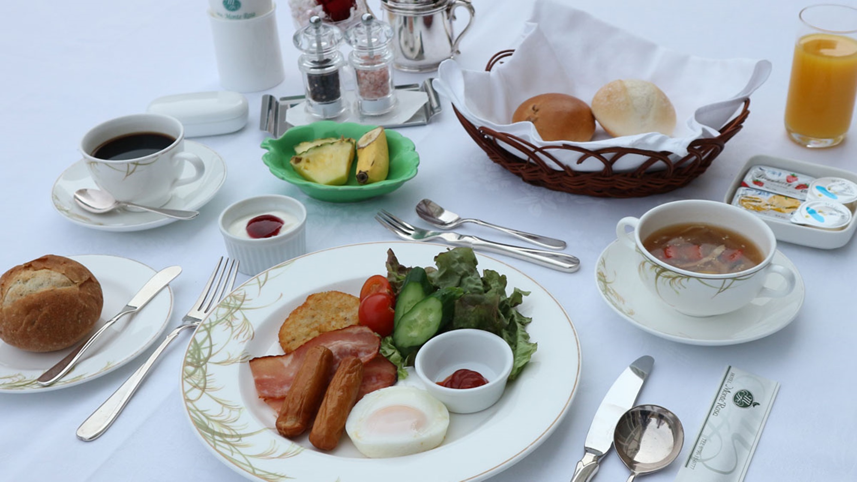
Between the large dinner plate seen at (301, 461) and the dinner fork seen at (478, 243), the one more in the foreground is the large dinner plate.
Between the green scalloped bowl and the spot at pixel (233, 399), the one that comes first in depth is the spot at pixel (233, 399).
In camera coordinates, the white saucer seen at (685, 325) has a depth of 0.859 m.
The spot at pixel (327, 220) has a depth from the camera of 1.024 m.
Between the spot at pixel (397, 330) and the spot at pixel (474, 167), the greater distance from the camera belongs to the spot at pixel (474, 167).
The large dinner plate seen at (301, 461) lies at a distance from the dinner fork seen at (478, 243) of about 0.279 m.
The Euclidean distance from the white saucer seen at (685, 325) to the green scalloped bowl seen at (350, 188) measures 0.313 m.
